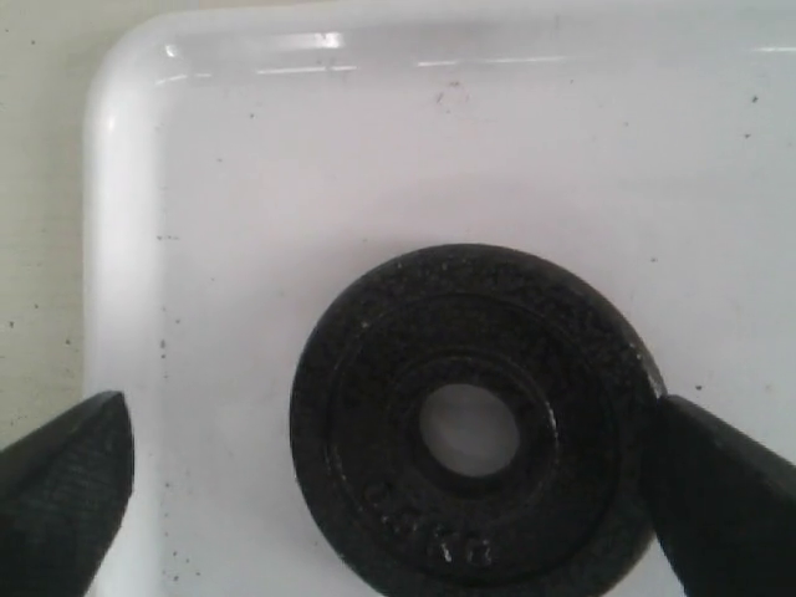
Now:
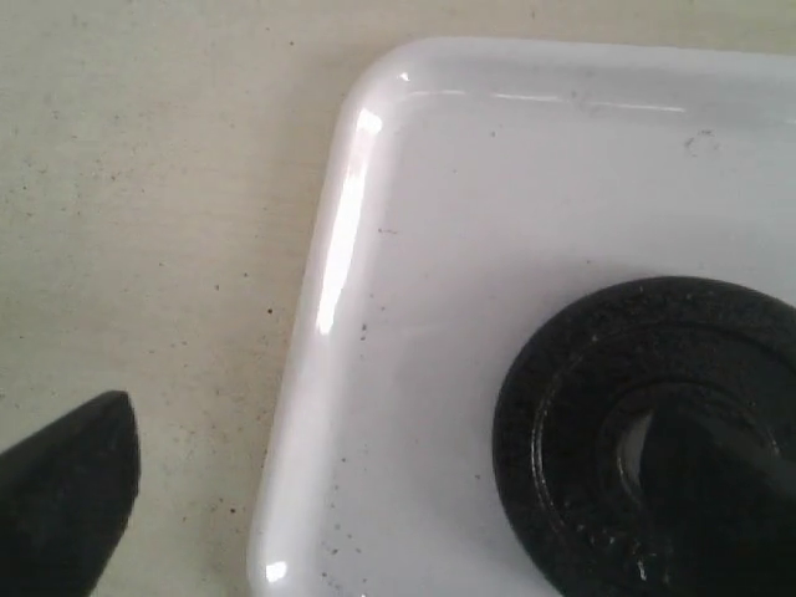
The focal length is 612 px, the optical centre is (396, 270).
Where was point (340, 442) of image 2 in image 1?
[159, 466]
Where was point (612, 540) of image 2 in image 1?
[415, 526]
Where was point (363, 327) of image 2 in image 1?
[162, 344]
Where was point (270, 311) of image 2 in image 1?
[68, 342]
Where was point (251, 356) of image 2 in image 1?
[58, 391]
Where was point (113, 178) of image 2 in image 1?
out of view
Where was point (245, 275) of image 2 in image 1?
[36, 306]
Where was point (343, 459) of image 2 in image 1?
[166, 483]
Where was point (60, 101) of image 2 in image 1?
out of view
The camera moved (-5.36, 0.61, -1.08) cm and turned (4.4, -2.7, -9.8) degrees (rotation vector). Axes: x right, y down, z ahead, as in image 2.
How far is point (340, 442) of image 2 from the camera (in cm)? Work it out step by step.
In image 1: (159, 466)
Lens distortion: small
Without the rotation = (159, 466) rotated by (-4.4, 2.7, 9.8) degrees = (152, 473)
Disparity in x = 152 - 340 = -188 px
Pixels from centre = 152 - 396 = -244 px
Depth = (focal length * move right - pixels from centre * move ahead) / disparity = (612 * (-5.36) - (-244) * (-1.08)) / (-188) = (-3280.32 - 263.52) / (-188) = -3543.84 / (-188) = 18.9 cm
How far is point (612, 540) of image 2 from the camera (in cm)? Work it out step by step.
In image 1: (415, 526)
Lens distortion: small
Without the rotation = (415, 526) rotated by (-4.4, 2.7, 9.8) degrees = (395, 585)
Disparity in x = 395 - 612 = -217 px
Pixels from centre = 395 - 396 = -1 px
Depth = (focal length * move right - pixels from centre * move ahead) / disparity = (612 * (-5.36) - (-1) * (-1.08)) / (-217) = (-3280.32 - 1.08) / (-217) = -3281.4 / (-217) = 15.1 cm
